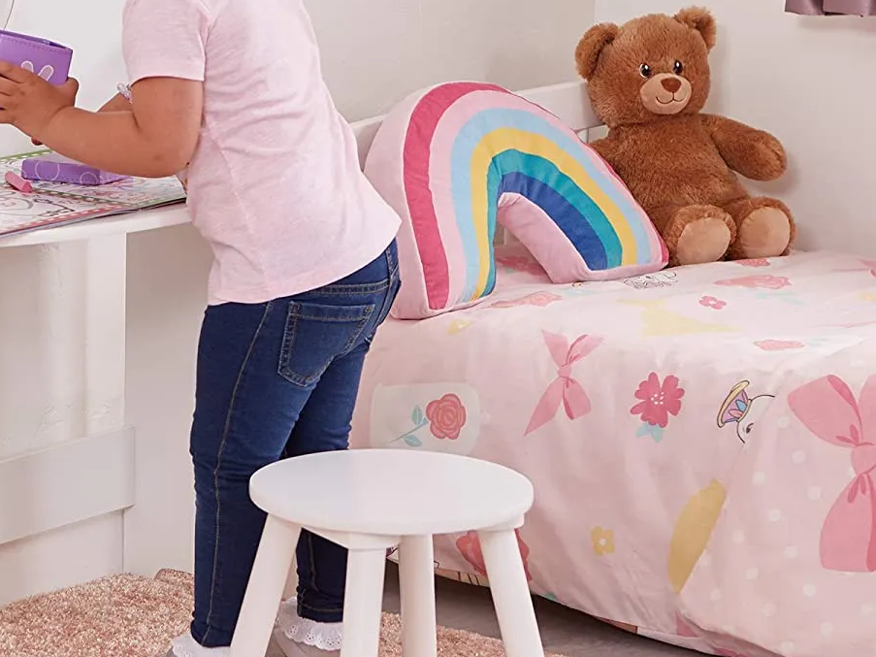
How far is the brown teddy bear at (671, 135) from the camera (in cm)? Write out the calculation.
Edges: (631, 19), (759, 258)
True span ~ 31.9 cm
Apparent span = sqrt((759 - 631)**2 + (258 - 19)**2) = 271 px
Focal length ~ 4180 px
Distance from the camera = focal length * true span / apparent span = 4180 * 31.9 / 271 = 492.0 cm
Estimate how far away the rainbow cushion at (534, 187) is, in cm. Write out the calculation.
Edges: (391, 312), (668, 255)
True span ~ 31.4 cm
Apparent span = sqrt((668 - 391)**2 + (312 - 255)**2) = 283 px
Distance from the camera = focal length * true span / apparent span = 4180 * 31.4 / 283 = 463.8 cm
